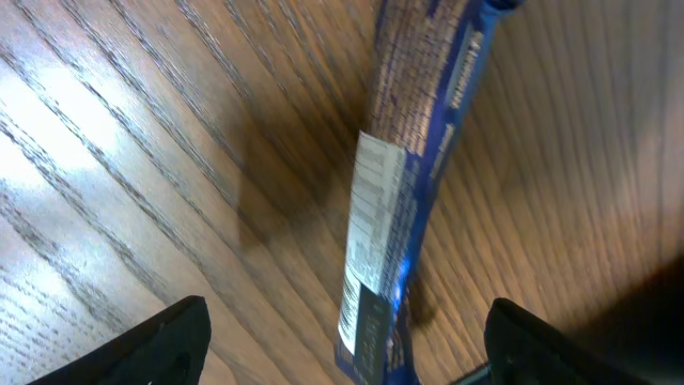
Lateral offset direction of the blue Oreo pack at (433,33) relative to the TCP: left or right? Right
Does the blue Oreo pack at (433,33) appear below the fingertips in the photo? No
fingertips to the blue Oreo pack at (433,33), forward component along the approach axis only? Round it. 1 cm
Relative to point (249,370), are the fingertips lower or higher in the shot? Higher
